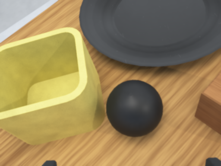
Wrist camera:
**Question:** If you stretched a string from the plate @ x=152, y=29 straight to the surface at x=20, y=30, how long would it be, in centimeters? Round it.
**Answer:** I get 22 centimeters.

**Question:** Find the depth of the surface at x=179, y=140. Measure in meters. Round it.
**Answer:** The depth is 0.22 meters.

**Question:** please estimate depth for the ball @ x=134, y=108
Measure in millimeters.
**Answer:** I'd say 193 millimeters.

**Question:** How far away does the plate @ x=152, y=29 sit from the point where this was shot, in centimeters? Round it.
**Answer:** Around 30 centimeters.

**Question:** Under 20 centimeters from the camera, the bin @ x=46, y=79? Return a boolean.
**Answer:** false

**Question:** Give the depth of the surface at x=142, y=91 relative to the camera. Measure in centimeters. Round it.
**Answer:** I'd estimate 20 centimeters.

